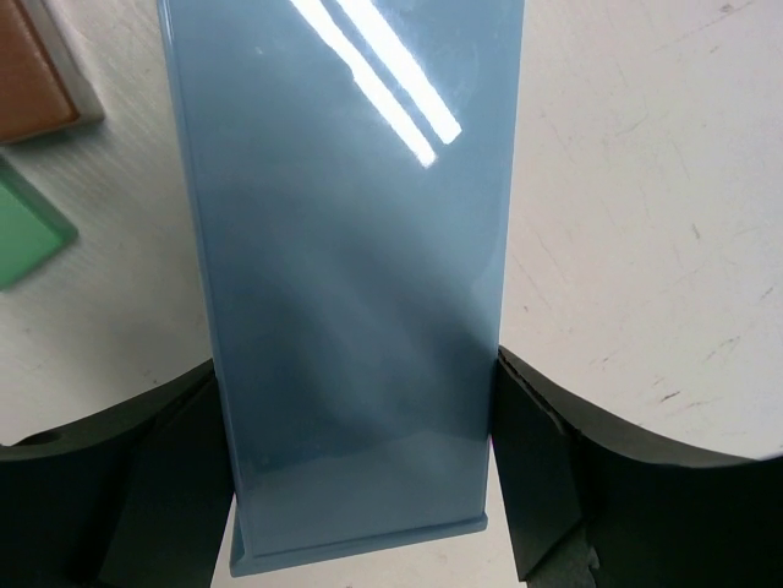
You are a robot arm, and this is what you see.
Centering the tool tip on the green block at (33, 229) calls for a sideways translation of 9.8 centimeters left.
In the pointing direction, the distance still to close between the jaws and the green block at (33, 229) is 2.0 centimeters.
